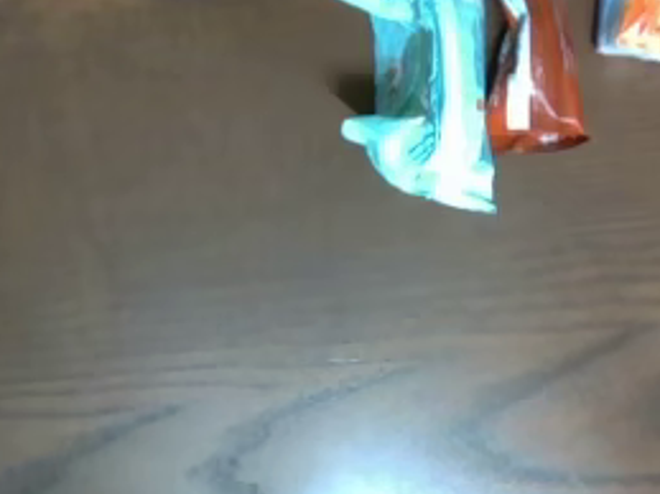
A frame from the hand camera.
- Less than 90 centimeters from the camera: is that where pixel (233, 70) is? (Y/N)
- Y
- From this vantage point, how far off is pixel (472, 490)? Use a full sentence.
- From where the picture was taken, pixel (472, 490) is about 38.8 centimeters away.
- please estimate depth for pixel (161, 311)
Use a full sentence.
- The camera sees pixel (161, 311) at a depth of 37.9 centimeters.
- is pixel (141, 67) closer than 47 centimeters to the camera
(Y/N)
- Y
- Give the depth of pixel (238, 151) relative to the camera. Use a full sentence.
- From the lens, pixel (238, 151) is about 37.6 centimeters away.
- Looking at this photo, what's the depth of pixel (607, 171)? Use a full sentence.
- Pixel (607, 171) is at a depth of 38.1 centimeters.
